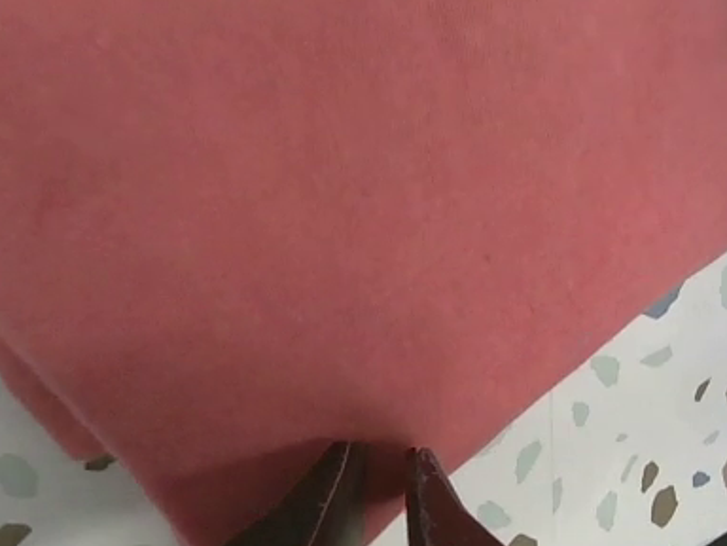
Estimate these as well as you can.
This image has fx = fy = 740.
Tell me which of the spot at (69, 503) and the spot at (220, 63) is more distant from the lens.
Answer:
Of the spot at (69, 503) and the spot at (220, 63), the camera is farther from the spot at (69, 503).
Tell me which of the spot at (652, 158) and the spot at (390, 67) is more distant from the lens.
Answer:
Of the spot at (652, 158) and the spot at (390, 67), the camera is farther from the spot at (652, 158).
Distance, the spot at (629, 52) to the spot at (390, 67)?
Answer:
The direct distance between the spot at (629, 52) and the spot at (390, 67) works out to 6.0 centimeters.
